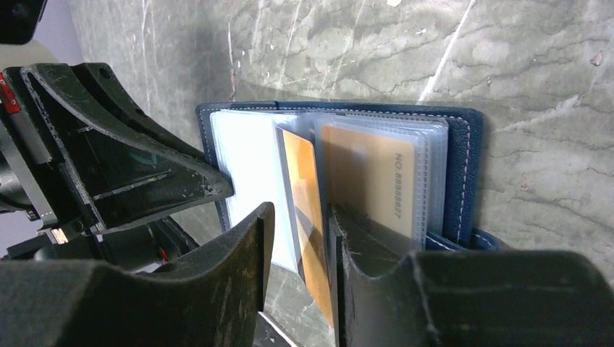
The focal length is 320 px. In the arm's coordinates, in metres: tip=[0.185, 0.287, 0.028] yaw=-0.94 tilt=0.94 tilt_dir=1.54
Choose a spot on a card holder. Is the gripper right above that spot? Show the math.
Card holder: pixel (461, 236)
Going straight down, the gripper lands at: (304, 209)
Offset right in the picture ≈ 0.067 m
Offset up in the picture ≈ 0.008 m (as if seen from straight overhead; perspective puts the point's pixel below the landing spot)
Picture right, in the arm's axes = (cos(yaw), sin(yaw)) = (cos(-0.94), sin(-0.94)) = (0.590, -0.808)
Picture up, in the arm's axes = (-sin(yaw), cos(yaw)) = (0.808, 0.590)
Move = offset right × picture right + offset up × picture up = 0.067 × (0.590, -0.808) + 0.008 × (0.808, 0.590) = (0.046, -0.049) m
Target = tip + move = (0.185, 0.287) + (0.046, -0.049) = (0.231, 0.238) m
Distance to move = √(0.046² + (-0.049)²) = 0.067 m
Lined up (within 0.02 m)? 0.067 ≥ 0.02, so no
